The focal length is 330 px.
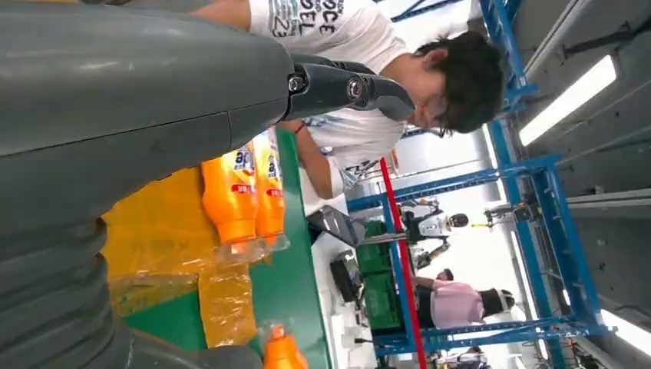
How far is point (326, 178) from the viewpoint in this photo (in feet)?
3.26

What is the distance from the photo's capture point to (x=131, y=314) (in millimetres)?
342

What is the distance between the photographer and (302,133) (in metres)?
0.94
